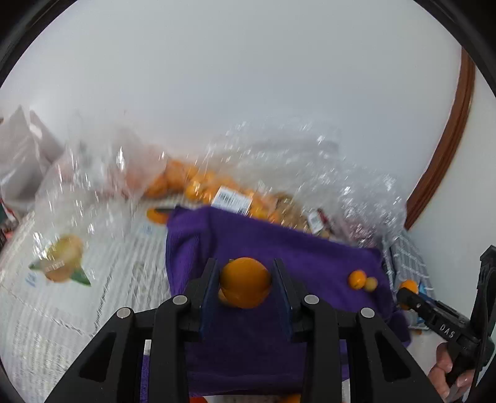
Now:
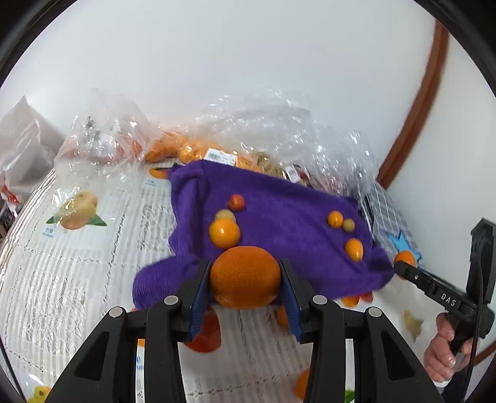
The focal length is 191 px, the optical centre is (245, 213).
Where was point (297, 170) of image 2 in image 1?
[320, 217]
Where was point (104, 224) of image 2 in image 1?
[88, 283]
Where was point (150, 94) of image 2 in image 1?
[157, 114]
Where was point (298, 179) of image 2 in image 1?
[320, 227]
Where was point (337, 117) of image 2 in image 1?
[366, 152]
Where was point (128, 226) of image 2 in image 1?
[114, 289]
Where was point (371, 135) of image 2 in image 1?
[399, 171]
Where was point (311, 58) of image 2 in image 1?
[343, 82]
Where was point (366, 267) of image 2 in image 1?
hidden
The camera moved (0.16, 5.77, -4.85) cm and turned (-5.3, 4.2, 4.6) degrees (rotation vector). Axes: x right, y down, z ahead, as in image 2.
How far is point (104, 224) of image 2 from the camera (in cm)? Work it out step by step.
Match in image 1: (88, 283)
Lens distortion: too large to triangulate
Depth by eye ~ 17.7 cm
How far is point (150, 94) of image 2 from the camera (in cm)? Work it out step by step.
Match in image 1: (157, 114)
Lens distortion: too large to triangulate
Depth by eye ~ 30.6 cm
